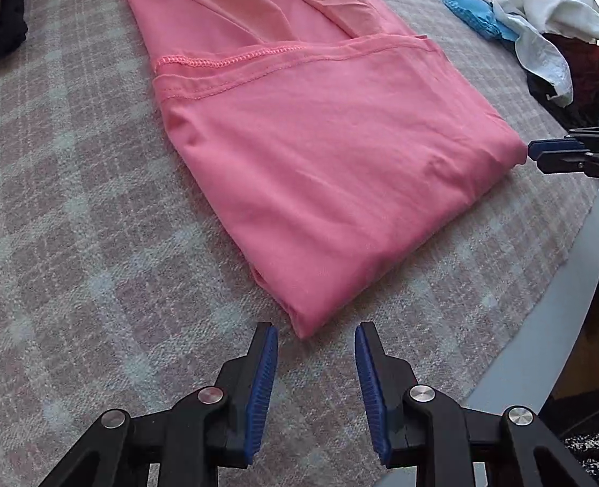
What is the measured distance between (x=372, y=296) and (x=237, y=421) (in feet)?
0.367

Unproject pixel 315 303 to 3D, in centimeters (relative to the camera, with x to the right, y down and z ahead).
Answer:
(0.7, 2.6, 14.2)

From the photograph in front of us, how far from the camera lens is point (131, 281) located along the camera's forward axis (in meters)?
0.134

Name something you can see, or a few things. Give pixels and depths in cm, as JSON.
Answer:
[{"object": "pink shirt", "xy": [322, 139], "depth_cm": 17.2}]

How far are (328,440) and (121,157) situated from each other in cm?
17.6

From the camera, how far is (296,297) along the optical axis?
0.461 ft

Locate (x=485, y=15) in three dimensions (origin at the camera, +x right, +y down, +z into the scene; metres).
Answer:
(0.269, -0.340, 0.341)

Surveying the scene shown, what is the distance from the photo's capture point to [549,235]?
24.7 cm

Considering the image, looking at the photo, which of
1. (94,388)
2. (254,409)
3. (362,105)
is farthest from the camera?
(362,105)

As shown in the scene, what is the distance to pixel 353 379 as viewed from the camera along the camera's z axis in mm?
153

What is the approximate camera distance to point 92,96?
15.2 cm

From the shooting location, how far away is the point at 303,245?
0.148 metres

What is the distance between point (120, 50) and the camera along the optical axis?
6.60 inches

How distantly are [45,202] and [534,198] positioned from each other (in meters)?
0.376

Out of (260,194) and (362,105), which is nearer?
(260,194)

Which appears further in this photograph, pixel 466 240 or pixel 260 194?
pixel 466 240

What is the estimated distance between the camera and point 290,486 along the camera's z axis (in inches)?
4.97

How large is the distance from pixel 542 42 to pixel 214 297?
22.61 inches
